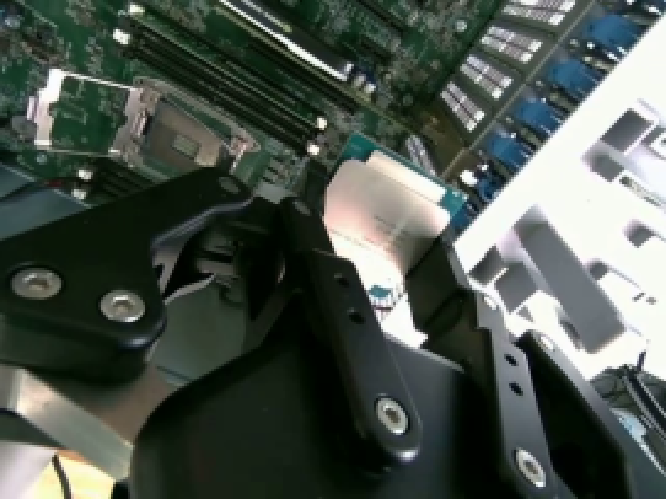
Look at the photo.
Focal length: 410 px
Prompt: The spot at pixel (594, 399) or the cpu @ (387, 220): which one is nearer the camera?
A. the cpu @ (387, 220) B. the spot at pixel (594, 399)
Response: B. the spot at pixel (594, 399)

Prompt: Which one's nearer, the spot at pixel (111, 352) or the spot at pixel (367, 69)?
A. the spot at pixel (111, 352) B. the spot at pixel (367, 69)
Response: A. the spot at pixel (111, 352)

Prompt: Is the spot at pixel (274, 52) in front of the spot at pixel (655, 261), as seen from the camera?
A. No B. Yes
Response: B. Yes

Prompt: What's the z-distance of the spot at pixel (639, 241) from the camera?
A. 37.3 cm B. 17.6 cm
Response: A. 37.3 cm

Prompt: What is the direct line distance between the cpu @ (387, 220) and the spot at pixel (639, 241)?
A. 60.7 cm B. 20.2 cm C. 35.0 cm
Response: C. 35.0 cm

